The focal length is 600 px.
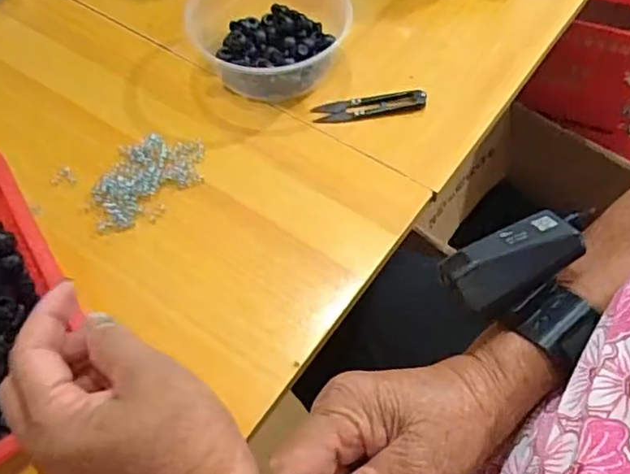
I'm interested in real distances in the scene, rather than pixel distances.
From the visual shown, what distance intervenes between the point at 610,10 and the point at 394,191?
844mm

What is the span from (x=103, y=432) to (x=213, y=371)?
0.173 metres

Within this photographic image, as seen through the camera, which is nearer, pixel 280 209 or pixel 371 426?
pixel 371 426

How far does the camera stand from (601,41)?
84.1cm

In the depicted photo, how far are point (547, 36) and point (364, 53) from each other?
185mm

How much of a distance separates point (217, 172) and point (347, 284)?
152 mm

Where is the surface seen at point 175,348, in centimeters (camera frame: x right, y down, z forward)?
(-10.0, 8.1, 44.2)

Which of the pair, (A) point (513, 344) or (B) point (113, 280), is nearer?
(A) point (513, 344)

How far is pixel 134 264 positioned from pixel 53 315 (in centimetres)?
18.3

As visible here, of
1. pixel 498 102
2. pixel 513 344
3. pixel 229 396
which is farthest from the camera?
pixel 498 102

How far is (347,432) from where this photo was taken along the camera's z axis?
26.4cm

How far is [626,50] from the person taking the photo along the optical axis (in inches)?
32.87

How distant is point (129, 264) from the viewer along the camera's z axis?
0.483m

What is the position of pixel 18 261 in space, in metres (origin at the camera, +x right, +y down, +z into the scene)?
(-0.215, 0.019, 0.460)

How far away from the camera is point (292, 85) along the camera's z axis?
1.823ft

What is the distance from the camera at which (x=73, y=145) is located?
1.786 ft

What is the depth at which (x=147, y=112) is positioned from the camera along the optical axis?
0.564 meters

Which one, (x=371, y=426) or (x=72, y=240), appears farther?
(x=72, y=240)

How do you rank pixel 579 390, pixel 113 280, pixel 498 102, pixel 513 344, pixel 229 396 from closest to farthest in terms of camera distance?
pixel 579 390, pixel 513 344, pixel 229 396, pixel 113 280, pixel 498 102

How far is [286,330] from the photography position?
445 millimetres

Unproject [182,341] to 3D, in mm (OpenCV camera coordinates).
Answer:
(-96, 77, 446)

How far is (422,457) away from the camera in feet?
0.847

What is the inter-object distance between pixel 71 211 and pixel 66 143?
7.2 centimetres
